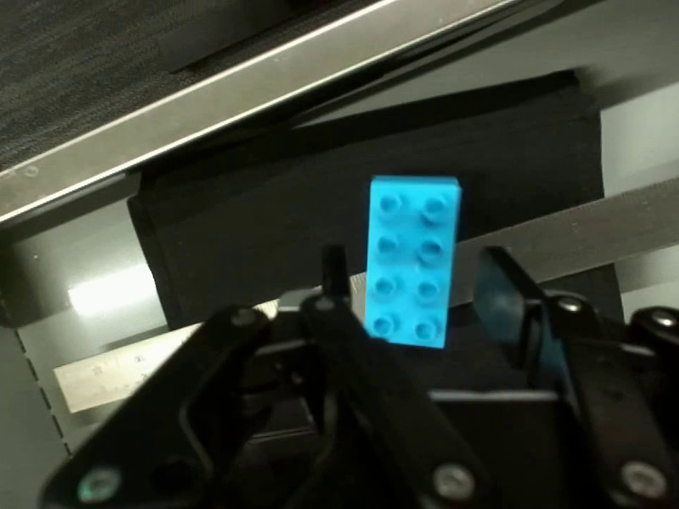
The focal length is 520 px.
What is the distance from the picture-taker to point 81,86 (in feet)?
3.533

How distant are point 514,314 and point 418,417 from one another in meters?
0.074

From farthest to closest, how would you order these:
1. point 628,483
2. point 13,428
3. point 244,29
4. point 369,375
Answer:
1. point 244,29
2. point 13,428
3. point 369,375
4. point 628,483

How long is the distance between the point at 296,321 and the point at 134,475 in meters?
0.057

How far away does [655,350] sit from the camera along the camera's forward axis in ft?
0.385

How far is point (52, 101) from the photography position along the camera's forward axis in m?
1.090

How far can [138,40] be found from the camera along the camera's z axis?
1047mm

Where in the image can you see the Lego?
(411,261)

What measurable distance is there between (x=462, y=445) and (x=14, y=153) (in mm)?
1296

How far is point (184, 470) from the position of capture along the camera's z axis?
0.080 meters

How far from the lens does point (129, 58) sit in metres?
1.055

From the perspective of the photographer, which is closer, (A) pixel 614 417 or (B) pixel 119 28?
(A) pixel 614 417

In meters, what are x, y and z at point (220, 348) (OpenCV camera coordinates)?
(-0.024, 0.019, 0.105)

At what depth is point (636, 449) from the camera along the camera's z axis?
0.240 feet

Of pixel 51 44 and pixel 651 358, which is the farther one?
pixel 51 44

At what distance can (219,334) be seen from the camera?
11.0 centimetres

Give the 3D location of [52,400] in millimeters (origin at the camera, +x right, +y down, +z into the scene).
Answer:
(-231, 118, 411)

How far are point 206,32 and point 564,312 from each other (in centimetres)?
105.4
